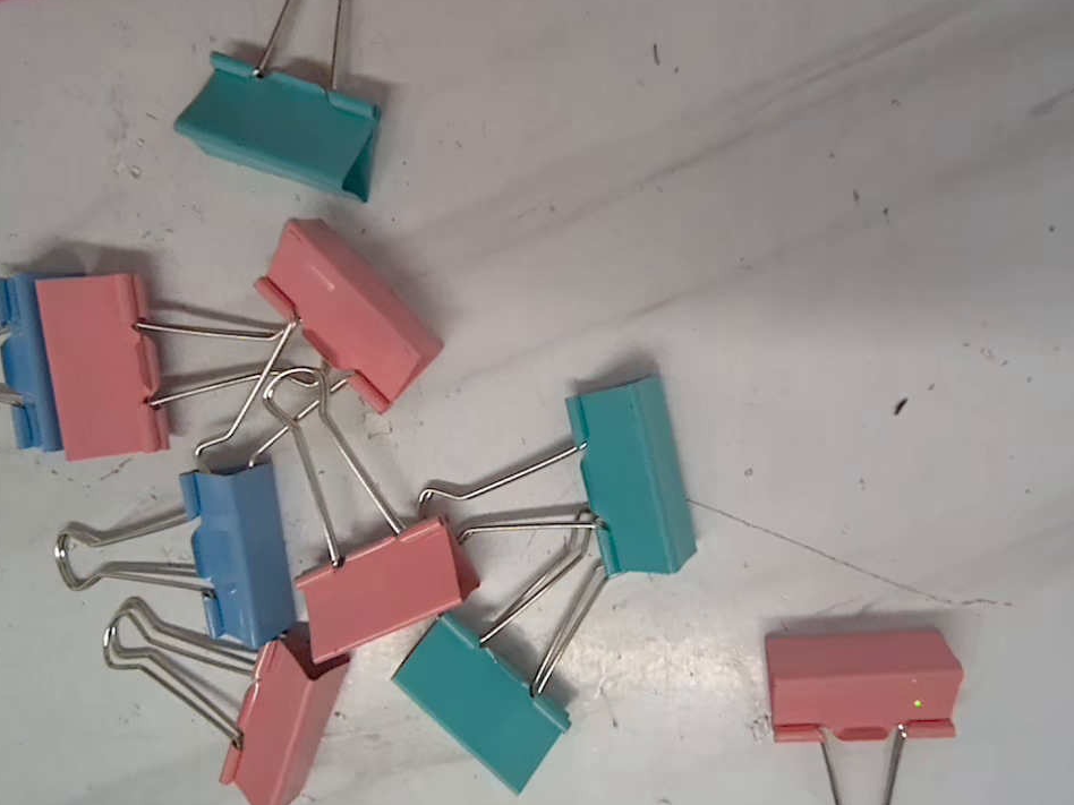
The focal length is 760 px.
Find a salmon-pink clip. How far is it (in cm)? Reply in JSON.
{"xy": [377, 590], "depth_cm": 22.2}
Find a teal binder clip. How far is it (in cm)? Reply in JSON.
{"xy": [272, 122], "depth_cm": 20.9}
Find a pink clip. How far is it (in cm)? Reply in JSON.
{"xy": [325, 288], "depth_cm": 21.1}
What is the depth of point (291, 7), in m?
0.215
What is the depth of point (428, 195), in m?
0.217
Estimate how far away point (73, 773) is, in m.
0.261
